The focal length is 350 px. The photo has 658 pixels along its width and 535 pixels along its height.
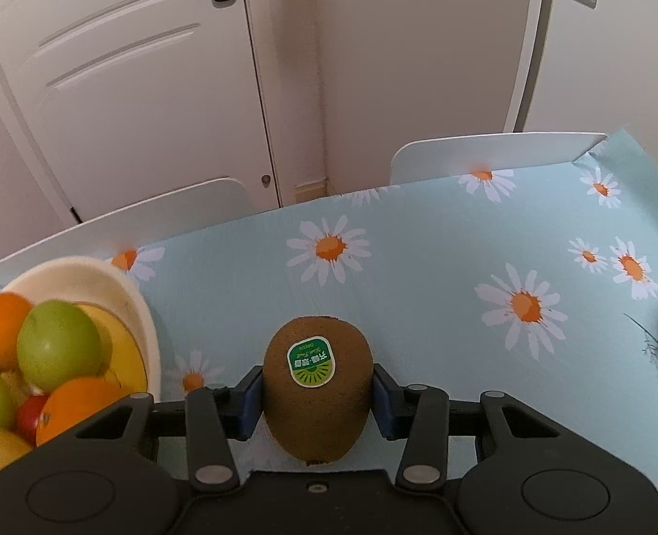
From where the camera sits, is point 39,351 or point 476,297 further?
point 476,297

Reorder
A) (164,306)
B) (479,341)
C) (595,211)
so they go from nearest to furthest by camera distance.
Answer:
(479,341) < (164,306) < (595,211)

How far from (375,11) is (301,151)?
0.710 metres

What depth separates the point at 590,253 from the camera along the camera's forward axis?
0.218 meters

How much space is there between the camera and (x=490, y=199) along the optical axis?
25.2cm

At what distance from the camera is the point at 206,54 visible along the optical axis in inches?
32.66

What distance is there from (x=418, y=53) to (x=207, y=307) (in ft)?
1.573

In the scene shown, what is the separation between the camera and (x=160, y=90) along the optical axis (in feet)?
2.821

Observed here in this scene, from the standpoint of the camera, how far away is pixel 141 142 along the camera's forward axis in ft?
3.150

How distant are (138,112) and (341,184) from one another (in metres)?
0.693

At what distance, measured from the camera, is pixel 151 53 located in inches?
30.01

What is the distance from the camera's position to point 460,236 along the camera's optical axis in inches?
8.96

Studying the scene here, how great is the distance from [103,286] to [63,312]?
4.0cm

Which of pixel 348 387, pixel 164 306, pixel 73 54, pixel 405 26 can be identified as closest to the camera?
pixel 348 387

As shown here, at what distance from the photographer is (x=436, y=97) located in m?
0.455

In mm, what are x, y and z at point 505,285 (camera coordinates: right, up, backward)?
(111, -10, -202)

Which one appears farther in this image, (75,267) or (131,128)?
(131,128)

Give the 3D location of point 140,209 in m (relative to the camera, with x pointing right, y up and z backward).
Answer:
(-0.126, 0.040, -0.210)

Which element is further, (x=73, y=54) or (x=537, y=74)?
(x=73, y=54)

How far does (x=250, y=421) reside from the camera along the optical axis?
109 mm

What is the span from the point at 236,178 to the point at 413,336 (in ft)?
3.729

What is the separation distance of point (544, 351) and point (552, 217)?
126 mm

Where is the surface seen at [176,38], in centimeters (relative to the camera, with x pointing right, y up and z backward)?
(-41.3, 64.9, -76.0)
